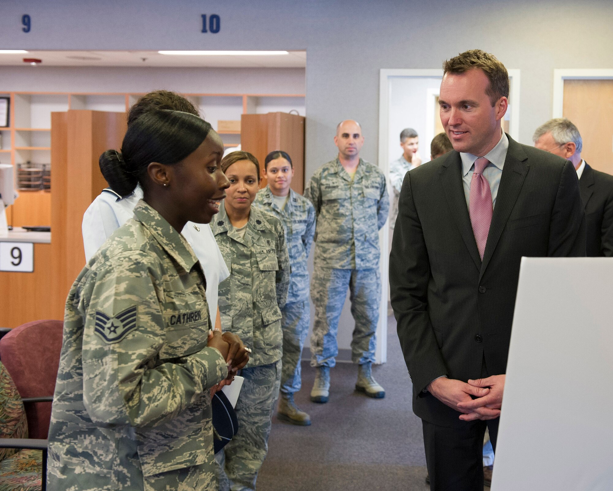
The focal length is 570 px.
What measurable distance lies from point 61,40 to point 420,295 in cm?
461

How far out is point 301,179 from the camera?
4.83m

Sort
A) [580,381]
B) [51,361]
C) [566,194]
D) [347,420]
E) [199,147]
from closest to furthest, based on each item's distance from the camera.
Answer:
1. [580,381]
2. [199,147]
3. [566,194]
4. [51,361]
5. [347,420]

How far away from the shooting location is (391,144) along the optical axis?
7742mm

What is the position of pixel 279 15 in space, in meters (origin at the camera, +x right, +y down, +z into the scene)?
(-0.22, -1.92, 4.74)

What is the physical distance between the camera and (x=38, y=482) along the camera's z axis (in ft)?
5.99

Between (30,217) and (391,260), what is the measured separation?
8.01m

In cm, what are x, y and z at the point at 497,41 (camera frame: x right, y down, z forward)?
(154, -164, 456)

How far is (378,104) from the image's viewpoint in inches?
186

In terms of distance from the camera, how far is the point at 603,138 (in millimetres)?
4668

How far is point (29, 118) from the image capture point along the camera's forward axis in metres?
8.78

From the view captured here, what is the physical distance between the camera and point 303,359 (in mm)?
5055

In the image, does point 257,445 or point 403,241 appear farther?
point 257,445

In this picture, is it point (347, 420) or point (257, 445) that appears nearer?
point (257, 445)

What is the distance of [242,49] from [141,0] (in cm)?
97

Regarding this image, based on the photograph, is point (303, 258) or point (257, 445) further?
point (303, 258)

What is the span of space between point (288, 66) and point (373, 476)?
6.45m

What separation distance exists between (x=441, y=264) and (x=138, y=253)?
82 centimetres

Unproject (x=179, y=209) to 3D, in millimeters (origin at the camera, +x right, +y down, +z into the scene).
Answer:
(-256, -72, 1144)

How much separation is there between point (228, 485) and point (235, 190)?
4.13 ft

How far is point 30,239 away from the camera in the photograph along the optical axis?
4.52 meters

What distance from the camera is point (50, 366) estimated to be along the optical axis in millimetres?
2355

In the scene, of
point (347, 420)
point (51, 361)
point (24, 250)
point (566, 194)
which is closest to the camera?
point (566, 194)
